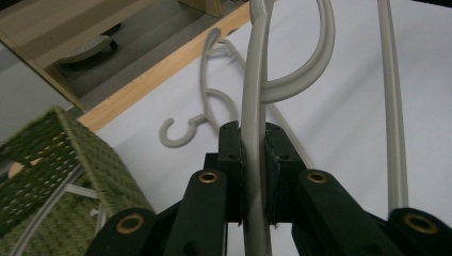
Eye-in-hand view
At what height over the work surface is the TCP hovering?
roughly 201 millimetres
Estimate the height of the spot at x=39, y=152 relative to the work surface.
roughly 77 millimetres
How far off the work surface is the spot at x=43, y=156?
roughly 70 millimetres
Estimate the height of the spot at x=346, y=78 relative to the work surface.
roughly 0 millimetres
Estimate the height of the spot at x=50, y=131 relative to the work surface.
roughly 95 millimetres
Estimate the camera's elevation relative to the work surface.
roughly 298 millimetres
